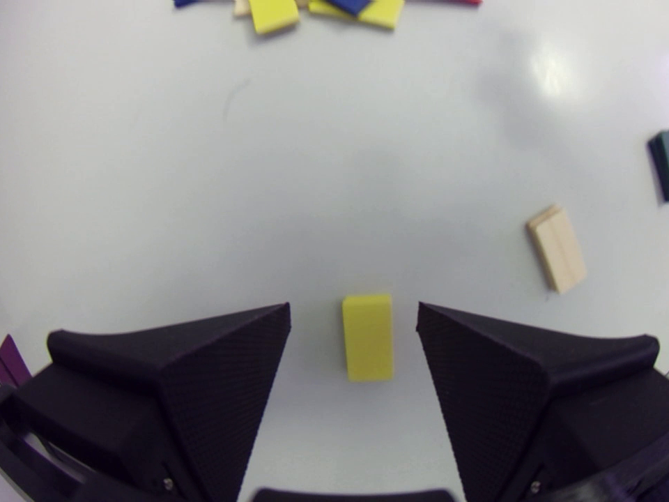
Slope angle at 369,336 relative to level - 2°
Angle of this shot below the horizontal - 76°
